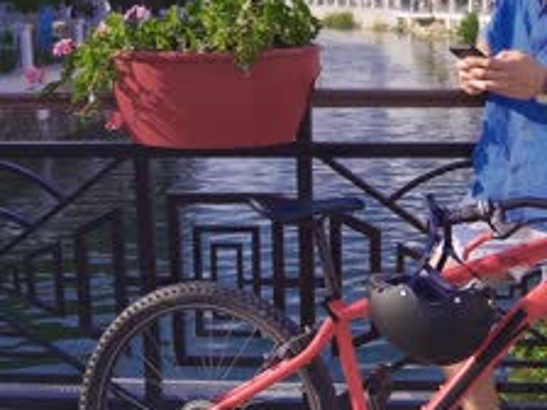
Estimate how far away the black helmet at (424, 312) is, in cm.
195.6
